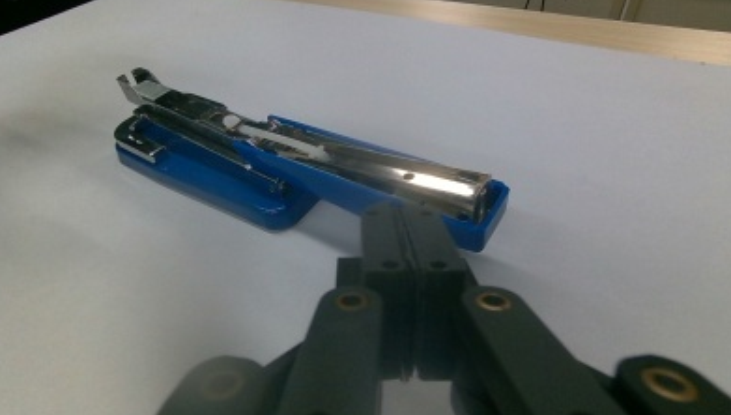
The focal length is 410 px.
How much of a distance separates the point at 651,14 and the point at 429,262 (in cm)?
143.3

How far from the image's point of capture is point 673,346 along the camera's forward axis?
126 mm

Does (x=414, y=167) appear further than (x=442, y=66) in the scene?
No

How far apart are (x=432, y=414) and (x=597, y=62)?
0.764 ft

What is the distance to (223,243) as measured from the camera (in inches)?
6.98

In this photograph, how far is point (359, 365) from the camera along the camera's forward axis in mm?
54

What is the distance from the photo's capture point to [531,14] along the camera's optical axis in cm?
36.6

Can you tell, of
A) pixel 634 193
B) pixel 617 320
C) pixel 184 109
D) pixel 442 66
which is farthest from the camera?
pixel 442 66

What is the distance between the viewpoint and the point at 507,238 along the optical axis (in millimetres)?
163

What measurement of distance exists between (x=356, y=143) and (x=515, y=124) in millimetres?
99

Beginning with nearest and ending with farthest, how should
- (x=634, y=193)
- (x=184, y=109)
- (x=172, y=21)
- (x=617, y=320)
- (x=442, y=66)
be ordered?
(x=617, y=320)
(x=634, y=193)
(x=184, y=109)
(x=442, y=66)
(x=172, y=21)

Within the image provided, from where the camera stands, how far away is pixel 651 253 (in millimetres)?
151

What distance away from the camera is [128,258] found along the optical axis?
0.581ft

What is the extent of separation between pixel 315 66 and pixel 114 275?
0.189 meters

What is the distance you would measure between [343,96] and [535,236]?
14.8cm

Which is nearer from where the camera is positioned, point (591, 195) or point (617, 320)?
point (617, 320)

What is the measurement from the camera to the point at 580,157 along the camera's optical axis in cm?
19.2

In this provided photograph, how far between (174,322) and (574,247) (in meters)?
0.155

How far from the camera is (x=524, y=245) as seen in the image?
160mm

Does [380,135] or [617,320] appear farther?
[380,135]

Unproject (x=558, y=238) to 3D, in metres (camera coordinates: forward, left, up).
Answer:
(0.160, -0.076, -0.012)

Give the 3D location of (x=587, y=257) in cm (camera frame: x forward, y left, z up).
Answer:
(15.3, -8.4, -1.9)

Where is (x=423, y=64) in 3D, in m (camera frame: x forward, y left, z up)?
(0.272, -0.039, 0.095)
